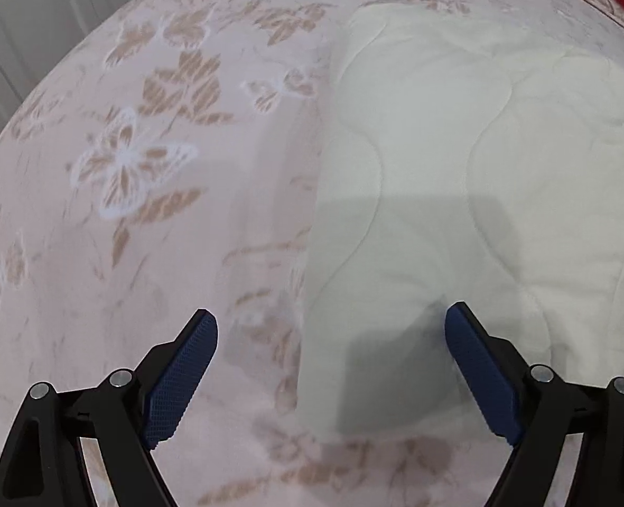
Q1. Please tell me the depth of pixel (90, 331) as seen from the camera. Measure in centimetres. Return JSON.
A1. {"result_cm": 18.2}

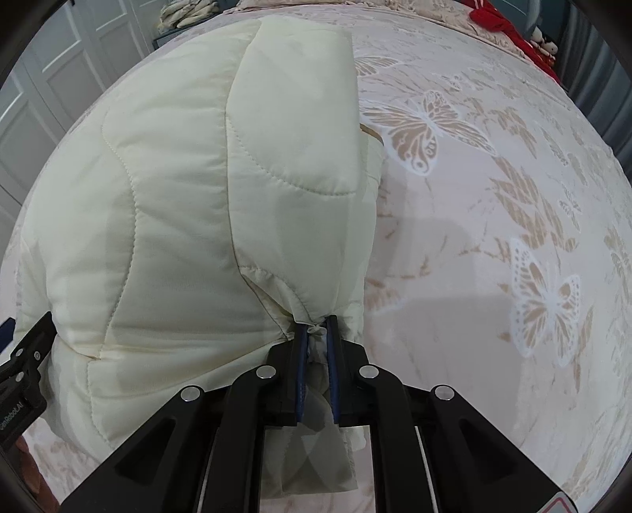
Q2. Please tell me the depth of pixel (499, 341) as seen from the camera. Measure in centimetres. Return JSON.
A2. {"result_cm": 12.2}

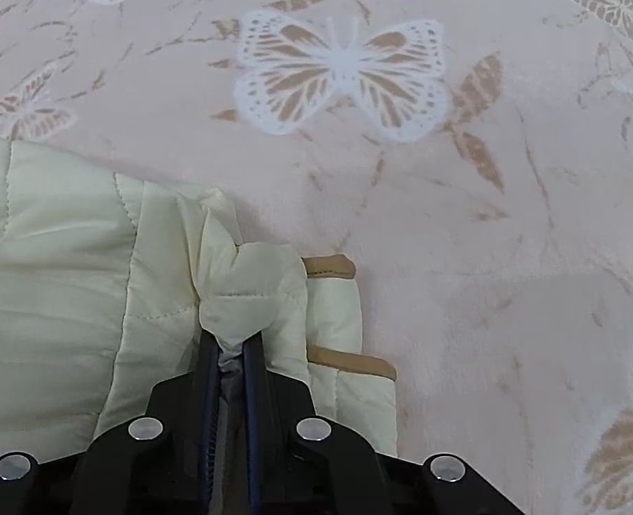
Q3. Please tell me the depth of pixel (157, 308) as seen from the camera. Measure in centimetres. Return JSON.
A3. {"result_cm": 11.3}

